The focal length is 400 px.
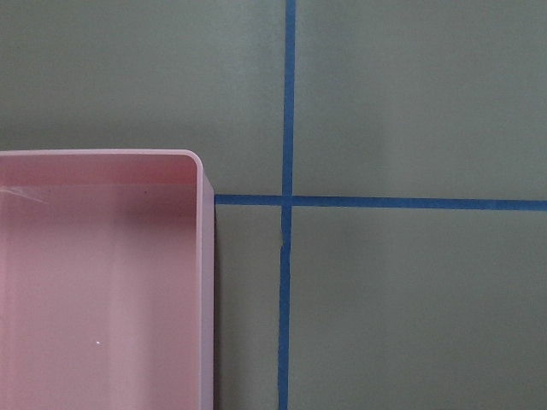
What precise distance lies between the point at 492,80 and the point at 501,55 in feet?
0.10

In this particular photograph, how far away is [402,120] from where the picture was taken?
404 millimetres

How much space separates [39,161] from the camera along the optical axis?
1.048ft

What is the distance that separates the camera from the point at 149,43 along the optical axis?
1.365ft

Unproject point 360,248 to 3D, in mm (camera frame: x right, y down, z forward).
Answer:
(85, 44, 392)

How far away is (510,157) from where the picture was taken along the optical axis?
39.9 cm

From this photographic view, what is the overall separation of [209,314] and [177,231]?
9.2 cm

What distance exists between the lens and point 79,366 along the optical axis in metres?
0.38

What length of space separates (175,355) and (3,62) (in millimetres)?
355

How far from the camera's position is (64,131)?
1.339 ft

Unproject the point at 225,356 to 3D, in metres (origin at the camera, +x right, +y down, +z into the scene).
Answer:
(-0.048, 0.148, 0.383)

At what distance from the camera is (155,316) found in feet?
1.26

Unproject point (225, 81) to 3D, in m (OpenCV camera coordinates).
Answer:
(-0.051, -0.127, 0.411)

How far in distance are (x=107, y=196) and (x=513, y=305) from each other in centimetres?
41.6

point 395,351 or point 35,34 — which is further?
point 35,34

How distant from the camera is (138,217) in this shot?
395mm

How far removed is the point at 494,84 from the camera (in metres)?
0.41

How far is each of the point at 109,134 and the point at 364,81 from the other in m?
0.27

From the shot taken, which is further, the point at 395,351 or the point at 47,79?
the point at 47,79

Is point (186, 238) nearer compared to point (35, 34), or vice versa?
point (186, 238)

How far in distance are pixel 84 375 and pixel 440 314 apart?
1.145ft
